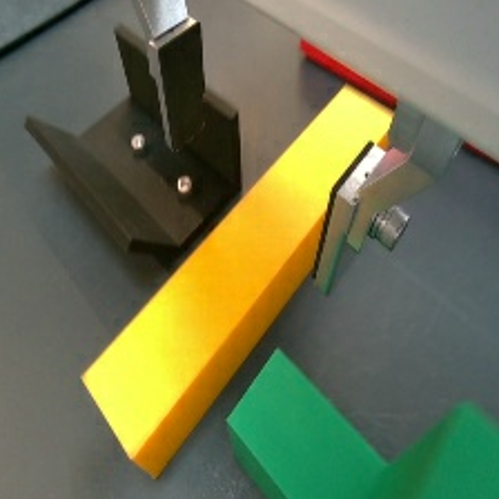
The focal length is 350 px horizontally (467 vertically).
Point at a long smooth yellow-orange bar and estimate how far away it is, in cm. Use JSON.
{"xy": [159, 377], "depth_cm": 14.9}
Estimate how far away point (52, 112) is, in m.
0.295
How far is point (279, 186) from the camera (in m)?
0.191
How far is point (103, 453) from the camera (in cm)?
17.3
